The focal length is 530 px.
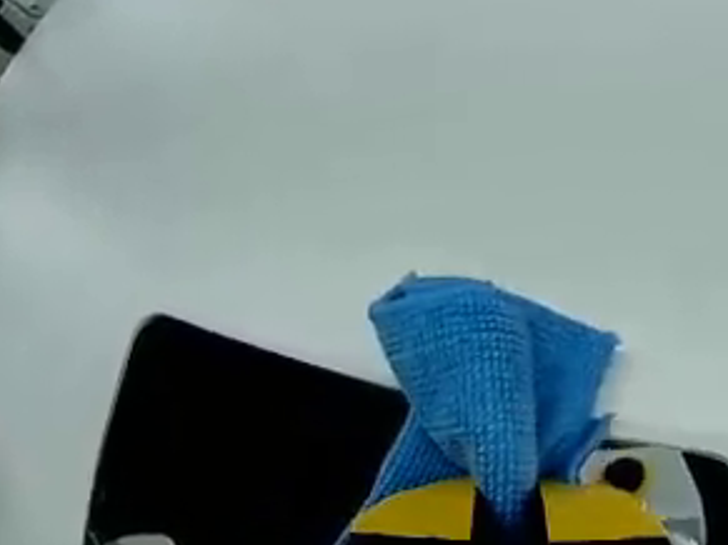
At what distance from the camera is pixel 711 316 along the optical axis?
123 millimetres

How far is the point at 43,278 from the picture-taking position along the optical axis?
0.285 metres

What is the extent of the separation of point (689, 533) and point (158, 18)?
44.6 cm

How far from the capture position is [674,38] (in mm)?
162

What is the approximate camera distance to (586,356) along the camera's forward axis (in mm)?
115

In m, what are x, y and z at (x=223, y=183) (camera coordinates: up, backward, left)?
(0.039, -0.234, 0.065)

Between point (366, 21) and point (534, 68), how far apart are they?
9.8 cm

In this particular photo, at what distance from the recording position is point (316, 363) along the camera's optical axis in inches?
6.77

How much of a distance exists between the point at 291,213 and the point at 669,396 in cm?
15.0

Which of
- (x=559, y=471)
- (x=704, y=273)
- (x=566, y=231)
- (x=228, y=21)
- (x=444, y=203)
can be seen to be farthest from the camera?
(x=228, y=21)

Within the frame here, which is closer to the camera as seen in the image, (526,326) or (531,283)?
(526,326)

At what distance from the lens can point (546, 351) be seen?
11.1 centimetres

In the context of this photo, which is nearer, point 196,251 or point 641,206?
point 641,206

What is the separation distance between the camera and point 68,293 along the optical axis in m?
0.264

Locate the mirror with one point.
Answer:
(263, 453)

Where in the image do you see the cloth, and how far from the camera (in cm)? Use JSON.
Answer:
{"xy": [491, 371], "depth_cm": 10.1}

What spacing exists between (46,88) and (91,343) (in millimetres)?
343

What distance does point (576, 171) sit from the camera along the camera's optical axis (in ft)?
0.522

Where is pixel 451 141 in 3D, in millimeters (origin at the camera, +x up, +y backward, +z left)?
(48, -186, -31)
